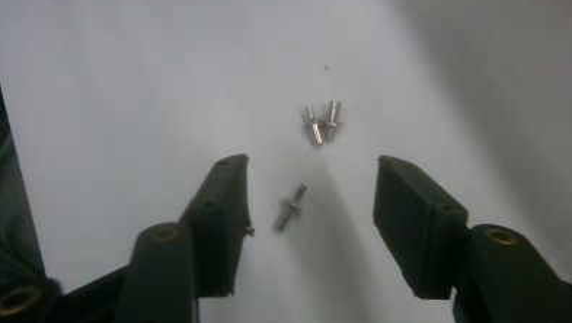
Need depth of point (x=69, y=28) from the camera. Roughly 15.2 centimetres from the viewpoint.
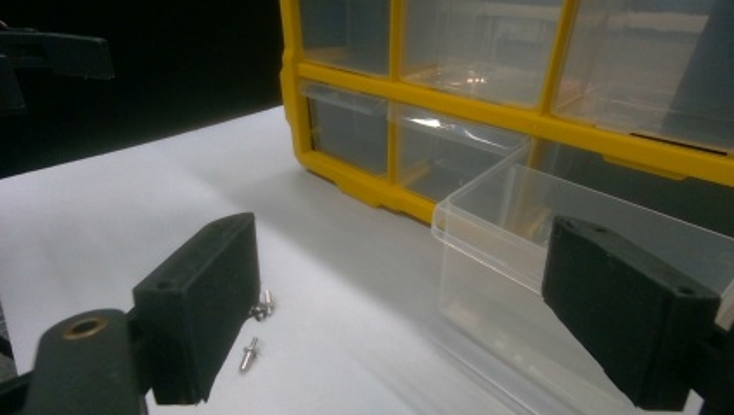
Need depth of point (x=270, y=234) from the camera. Roughly 33.3 centimetres from the viewpoint.
